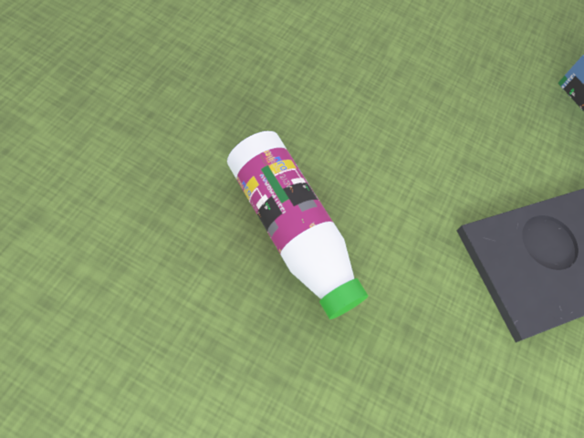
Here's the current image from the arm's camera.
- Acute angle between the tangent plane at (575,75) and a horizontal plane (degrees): 90°
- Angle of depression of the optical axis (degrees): 62°
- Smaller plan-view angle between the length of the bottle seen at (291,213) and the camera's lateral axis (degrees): 60°
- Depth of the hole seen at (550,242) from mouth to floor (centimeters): 0.4 centimeters
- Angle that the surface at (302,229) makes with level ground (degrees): 20°
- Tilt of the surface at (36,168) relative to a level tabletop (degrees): 0°
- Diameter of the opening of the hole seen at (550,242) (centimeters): 4.6 centimeters
